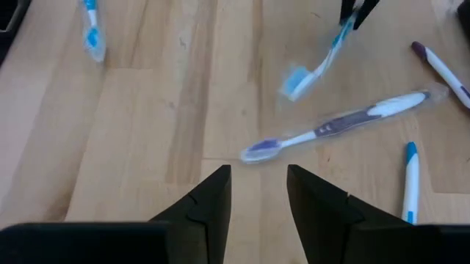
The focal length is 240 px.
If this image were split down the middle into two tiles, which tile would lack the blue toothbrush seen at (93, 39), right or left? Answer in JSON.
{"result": "right"}
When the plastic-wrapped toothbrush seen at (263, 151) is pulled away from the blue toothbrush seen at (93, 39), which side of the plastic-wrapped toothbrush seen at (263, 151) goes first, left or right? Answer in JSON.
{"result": "right"}
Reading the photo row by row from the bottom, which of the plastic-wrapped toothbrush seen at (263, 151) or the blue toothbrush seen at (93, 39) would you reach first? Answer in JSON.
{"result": "the plastic-wrapped toothbrush"}
